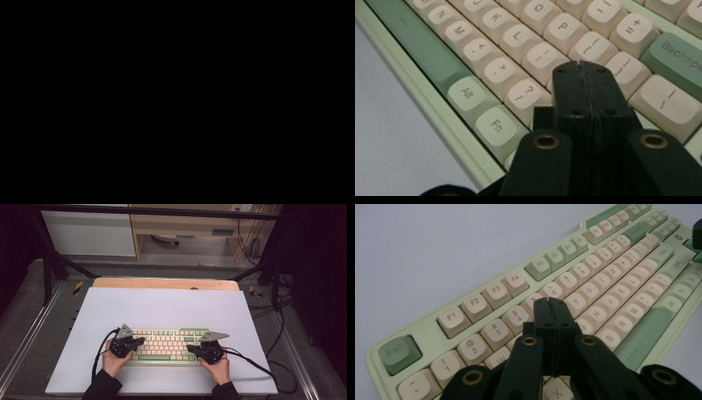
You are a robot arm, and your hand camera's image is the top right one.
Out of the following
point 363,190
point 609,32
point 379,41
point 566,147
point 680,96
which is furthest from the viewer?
point 379,41

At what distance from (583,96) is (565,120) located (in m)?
0.01

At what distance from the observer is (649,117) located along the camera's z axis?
13.0 cm

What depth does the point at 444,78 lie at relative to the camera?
0.16 m

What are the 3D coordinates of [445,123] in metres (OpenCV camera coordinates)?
(-0.039, 0.012, 0.158)

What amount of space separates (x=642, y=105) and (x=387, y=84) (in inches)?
6.05

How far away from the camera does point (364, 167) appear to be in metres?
0.18

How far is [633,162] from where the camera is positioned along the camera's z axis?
0.06m

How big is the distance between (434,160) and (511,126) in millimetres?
55

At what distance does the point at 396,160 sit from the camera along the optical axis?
0.586 feet

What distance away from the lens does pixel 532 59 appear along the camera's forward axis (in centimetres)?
15.3

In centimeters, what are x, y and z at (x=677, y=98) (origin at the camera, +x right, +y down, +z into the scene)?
(5.9, 0.0, 12.6)

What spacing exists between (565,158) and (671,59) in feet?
0.30

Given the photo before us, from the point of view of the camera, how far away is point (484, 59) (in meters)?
0.16

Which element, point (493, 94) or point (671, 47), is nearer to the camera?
point (671, 47)

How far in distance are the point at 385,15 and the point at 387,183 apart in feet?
0.32

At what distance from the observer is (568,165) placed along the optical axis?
0.06 m

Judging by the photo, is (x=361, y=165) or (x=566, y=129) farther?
(x=361, y=165)

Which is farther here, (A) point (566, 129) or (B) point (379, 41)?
(B) point (379, 41)

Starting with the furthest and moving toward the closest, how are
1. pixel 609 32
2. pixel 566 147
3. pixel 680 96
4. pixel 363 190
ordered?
pixel 363 190
pixel 609 32
pixel 680 96
pixel 566 147

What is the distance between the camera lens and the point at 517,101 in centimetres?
14.5

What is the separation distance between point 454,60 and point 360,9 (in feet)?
0.30

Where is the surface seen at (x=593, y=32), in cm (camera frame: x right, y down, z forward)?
(3.1, -3.1, 15.1)
